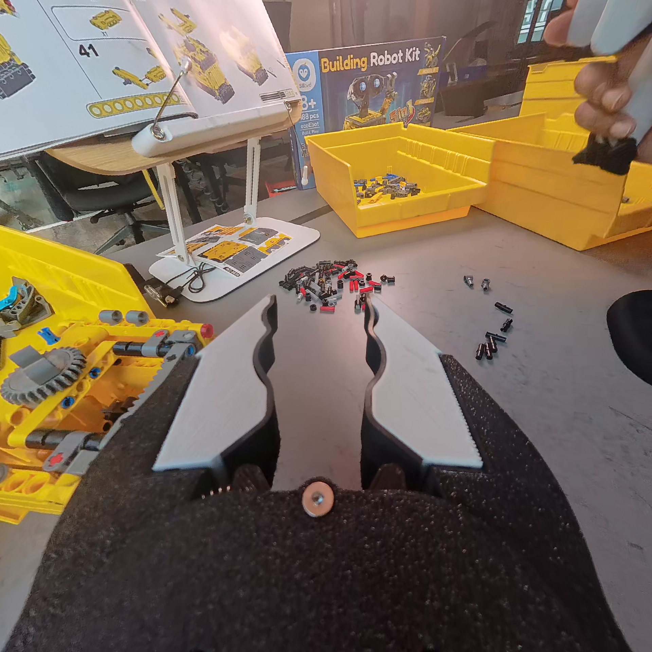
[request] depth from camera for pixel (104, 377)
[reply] roughly 174 mm
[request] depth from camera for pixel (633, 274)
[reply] roughly 296 mm
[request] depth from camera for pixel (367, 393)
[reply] roughly 80 mm
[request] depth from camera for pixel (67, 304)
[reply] roughly 296 mm
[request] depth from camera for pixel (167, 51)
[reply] roughly 249 mm
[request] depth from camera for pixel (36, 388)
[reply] roughly 111 mm
